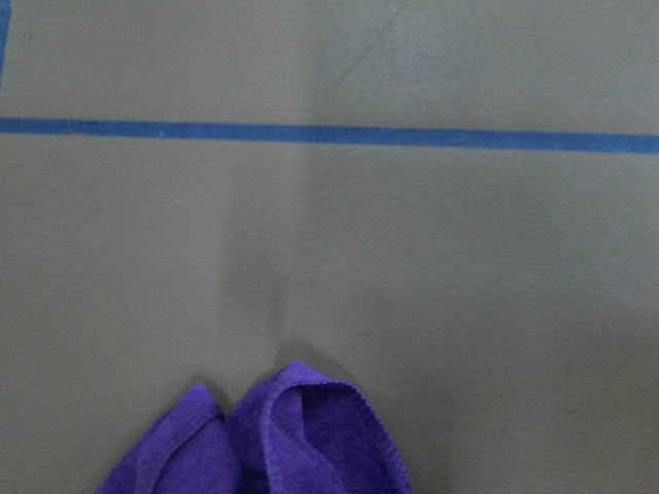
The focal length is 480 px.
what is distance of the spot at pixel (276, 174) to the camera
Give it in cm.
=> 26.7 centimeters
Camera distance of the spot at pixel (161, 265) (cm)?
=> 27.0 centimeters
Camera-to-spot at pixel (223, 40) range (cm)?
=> 27.8 centimeters
